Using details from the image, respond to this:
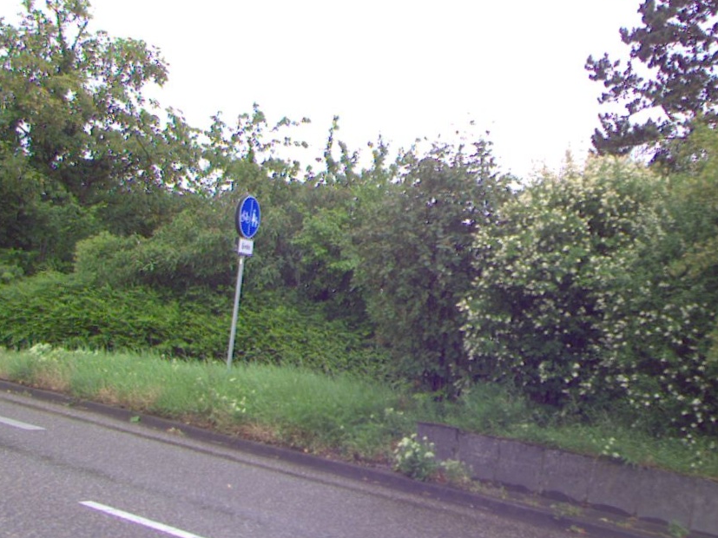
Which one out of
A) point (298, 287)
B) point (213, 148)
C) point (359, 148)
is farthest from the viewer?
point (213, 148)

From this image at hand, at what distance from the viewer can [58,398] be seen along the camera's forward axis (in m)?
12.1

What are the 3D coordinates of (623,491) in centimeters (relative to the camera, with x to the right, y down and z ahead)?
(255, 206, 796)

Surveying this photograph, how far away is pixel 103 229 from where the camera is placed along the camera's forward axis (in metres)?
21.5

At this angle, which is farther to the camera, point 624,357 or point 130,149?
point 130,149

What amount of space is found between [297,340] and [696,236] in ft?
35.6

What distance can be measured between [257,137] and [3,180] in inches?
242

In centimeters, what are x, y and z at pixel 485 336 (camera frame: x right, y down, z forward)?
(145, 74, 967)

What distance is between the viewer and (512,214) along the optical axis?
9.76 m

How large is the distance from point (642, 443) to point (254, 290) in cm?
1122

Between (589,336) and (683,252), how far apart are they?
1.66 m

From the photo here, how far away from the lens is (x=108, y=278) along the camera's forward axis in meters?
19.1

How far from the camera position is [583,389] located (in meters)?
9.73

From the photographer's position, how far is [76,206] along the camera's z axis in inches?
908

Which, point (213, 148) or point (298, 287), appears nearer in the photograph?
point (298, 287)

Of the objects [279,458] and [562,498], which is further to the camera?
[279,458]

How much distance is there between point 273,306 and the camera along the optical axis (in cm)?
1829

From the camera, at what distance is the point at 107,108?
78.4ft

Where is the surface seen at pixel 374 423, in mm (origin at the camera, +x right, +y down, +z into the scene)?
(189, 1715, 9796)

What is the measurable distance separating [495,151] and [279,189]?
39.2 ft

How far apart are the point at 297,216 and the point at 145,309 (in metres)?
4.37

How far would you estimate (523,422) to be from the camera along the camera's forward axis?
9.52 meters

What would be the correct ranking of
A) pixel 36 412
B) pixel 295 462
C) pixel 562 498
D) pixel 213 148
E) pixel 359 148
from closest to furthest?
pixel 562 498 → pixel 295 462 → pixel 36 412 → pixel 359 148 → pixel 213 148
